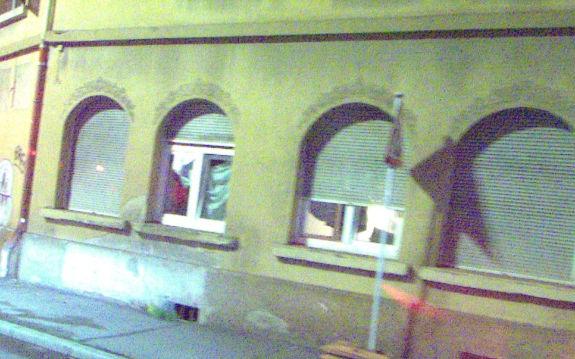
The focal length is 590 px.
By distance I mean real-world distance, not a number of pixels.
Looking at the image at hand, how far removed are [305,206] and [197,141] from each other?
186cm

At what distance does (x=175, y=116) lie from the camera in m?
8.64

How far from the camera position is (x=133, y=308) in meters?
8.29

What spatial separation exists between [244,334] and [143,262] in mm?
1914

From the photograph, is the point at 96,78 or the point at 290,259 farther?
the point at 96,78

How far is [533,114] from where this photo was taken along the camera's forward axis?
705 centimetres

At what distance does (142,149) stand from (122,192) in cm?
70

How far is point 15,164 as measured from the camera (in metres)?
9.92

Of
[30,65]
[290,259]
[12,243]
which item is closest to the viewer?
[290,259]

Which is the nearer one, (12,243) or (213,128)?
(213,128)

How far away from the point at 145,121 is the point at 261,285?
2945 millimetres

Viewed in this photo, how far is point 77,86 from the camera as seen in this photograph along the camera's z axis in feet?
29.9

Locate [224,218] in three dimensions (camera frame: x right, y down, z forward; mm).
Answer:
(-925, 549, 8558)

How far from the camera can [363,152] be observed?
25.0 ft

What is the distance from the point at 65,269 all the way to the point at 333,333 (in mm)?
4355

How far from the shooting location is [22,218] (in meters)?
9.18

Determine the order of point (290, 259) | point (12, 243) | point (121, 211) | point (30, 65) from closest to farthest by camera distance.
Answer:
1. point (290, 259)
2. point (121, 211)
3. point (12, 243)
4. point (30, 65)

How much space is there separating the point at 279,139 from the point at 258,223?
1.10 m

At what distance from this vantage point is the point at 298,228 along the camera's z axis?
310 inches

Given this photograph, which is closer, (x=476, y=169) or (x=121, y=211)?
(x=476, y=169)

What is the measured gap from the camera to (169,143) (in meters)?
8.74

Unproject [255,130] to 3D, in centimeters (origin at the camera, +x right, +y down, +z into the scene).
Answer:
(-44, -63, 794)

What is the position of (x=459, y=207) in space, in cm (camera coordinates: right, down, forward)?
(197, 32, 717)
